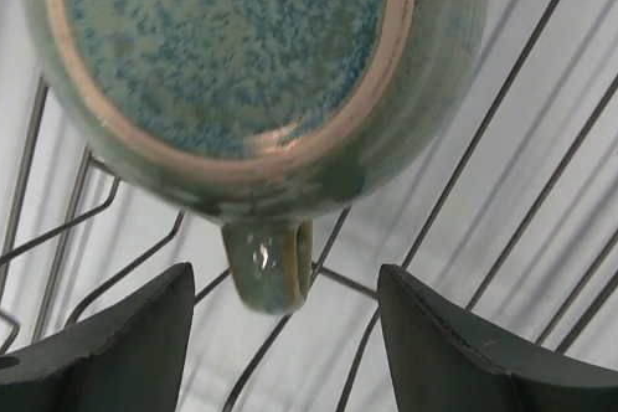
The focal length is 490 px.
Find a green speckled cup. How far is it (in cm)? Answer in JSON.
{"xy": [256, 67], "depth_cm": 9.6}
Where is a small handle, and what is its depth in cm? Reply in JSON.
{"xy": [273, 274], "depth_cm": 12.6}
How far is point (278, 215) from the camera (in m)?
0.110
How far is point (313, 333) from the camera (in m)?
0.232
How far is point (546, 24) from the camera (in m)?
0.175
